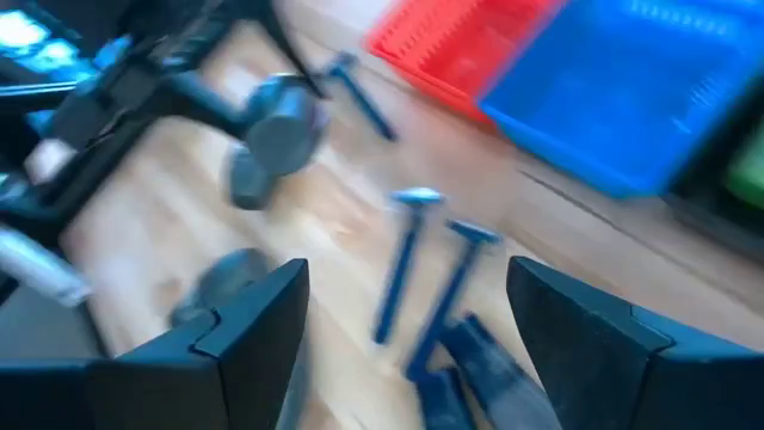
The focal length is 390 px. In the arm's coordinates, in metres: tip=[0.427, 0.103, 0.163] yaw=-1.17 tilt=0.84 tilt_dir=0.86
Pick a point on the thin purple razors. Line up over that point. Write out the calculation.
Thin purple razors: at (451, 294)
Going straight down, the gripper lands at: (512, 327)
Gap right in the image ≈ -0.036 m
Gap up in the image ≈ 0.023 m
Image right, in the arm's axes = (cos(yaw), sin(yaw)) = (cos(-1.17), sin(-1.17)) = (0.390, -0.921)
Image up, in the arm's axes = (-sin(yaw), cos(yaw)) = (0.921, 0.390)
Move = gap right × image right + gap up × image up = -0.036 × (0.390, -0.921) + 0.023 × (0.921, 0.390) = (0.007, 0.042) m
Target = tip + move = (0.427, 0.103) + (0.007, 0.042) = (0.434, 0.145) m
Length of the move = √(0.007² + 0.042²) = 0.043 m
Lined up before moving (within 0.02 m)? 0.043 ≥ 0.02, so no
